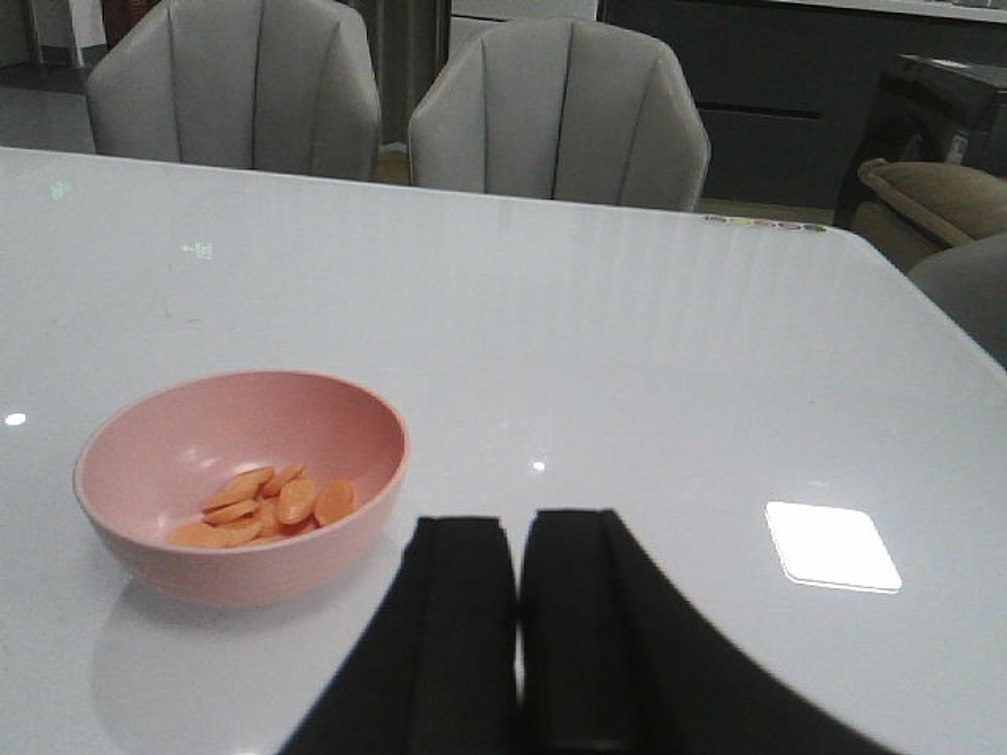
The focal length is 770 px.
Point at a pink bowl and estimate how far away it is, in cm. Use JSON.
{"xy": [173, 447], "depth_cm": 37.3}
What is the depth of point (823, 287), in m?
0.731
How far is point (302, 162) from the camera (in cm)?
135.3
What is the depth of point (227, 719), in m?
0.286
